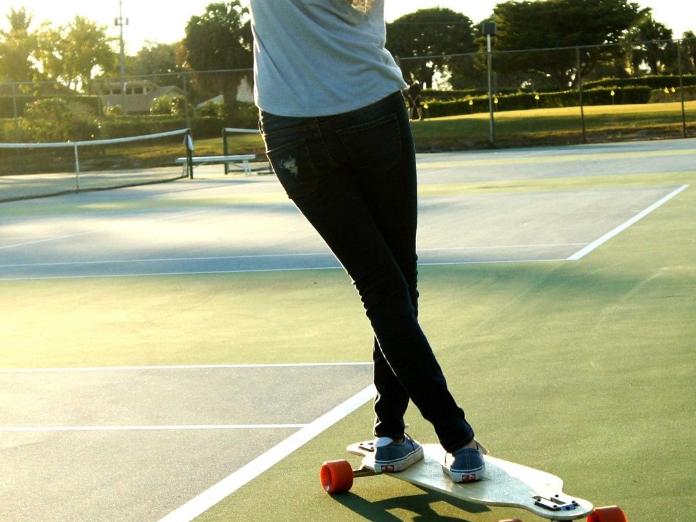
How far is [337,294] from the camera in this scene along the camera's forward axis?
7.93 meters

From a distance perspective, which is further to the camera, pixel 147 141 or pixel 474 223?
pixel 147 141

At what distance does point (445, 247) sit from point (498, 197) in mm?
6018

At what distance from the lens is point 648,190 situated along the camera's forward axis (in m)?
16.0

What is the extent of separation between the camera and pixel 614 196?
50.5 feet

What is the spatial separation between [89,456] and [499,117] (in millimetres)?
39866

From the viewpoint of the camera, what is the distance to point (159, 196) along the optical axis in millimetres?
21223

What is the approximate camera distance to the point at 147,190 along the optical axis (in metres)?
23.5

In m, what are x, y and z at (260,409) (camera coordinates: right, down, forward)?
(-0.34, 0.57, 4.84)

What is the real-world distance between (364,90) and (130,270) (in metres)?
6.98

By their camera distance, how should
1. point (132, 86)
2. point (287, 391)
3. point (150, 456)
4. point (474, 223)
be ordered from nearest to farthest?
point (150, 456), point (287, 391), point (474, 223), point (132, 86)

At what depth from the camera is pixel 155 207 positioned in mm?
18259

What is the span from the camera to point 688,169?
20172mm

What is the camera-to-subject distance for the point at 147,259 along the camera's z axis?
10.8 m

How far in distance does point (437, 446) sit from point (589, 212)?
9.62 meters

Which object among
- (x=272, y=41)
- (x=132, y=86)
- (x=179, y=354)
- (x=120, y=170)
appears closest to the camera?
(x=272, y=41)

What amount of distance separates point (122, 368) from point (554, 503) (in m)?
3.11

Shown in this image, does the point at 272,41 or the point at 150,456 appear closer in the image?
the point at 272,41

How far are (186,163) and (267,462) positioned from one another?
25.1 m

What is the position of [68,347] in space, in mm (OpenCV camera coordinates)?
(-1452, 446, 6539)

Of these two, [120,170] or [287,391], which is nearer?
[287,391]

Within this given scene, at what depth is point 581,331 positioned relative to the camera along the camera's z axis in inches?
241

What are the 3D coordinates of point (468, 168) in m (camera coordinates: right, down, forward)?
(2.41, -1.86, 25.38)
